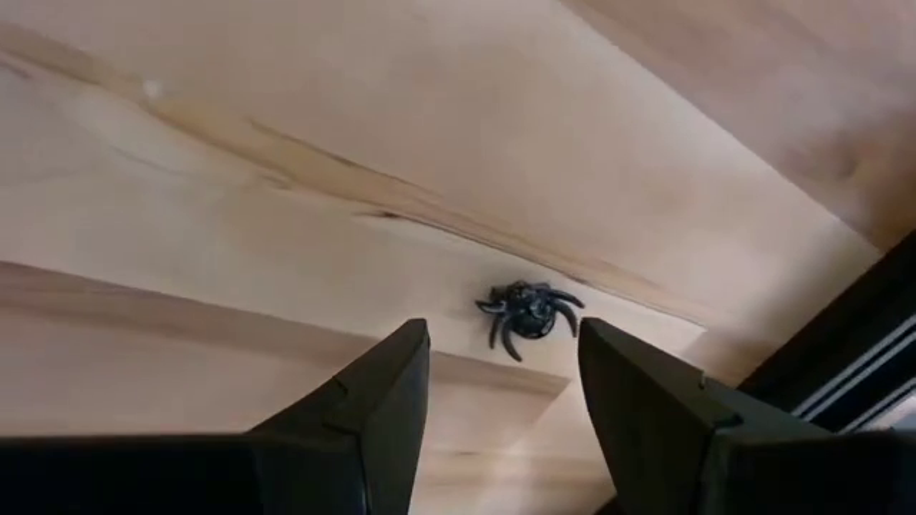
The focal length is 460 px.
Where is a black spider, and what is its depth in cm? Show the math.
Pixel: (523, 302)
Edge pixels: (491, 332), (570, 294)
Size in pixels = sqrt((570 - 491)**2 + (332 - 294)**2) = 88 px
Actual size ~ 2.4 cm
Distance = focal length * actual size / size in pixels = 460 * 2.4 / 88 = 12.5 cm
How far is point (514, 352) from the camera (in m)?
0.14
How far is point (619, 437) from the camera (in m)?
0.08
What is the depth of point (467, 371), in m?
0.14
